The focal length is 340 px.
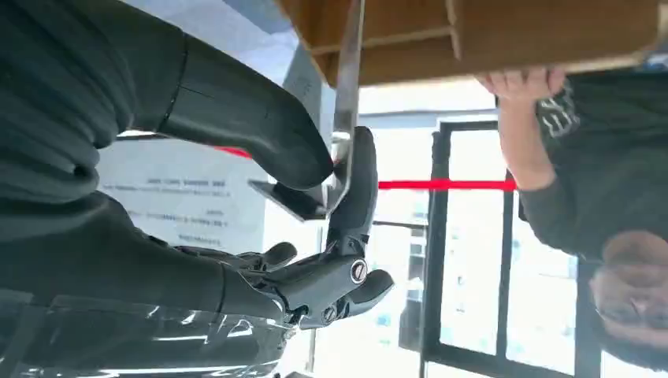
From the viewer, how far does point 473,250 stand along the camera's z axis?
10.782ft

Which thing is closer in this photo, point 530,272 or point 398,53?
point 398,53

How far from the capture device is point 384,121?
346.2cm

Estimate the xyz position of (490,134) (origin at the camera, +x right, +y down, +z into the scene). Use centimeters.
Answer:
(153.1, -56.3, 333.7)

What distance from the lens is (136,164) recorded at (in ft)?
12.43

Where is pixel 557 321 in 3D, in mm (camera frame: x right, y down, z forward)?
(1947, 1140, 2950)

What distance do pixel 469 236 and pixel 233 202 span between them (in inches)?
90.70

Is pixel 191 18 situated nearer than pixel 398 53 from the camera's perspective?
No

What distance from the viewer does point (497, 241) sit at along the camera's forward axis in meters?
3.21

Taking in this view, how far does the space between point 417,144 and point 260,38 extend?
82.77 inches

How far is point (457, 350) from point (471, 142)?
202.5 cm

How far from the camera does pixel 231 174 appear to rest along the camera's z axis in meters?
3.28

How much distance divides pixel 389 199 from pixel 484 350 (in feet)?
5.55

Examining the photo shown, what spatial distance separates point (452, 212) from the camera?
11.160ft

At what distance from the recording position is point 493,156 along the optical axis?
3.31 metres

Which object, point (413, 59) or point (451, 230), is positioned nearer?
point (413, 59)

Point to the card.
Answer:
[344, 119]

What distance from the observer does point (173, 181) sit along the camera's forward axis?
3.55 m
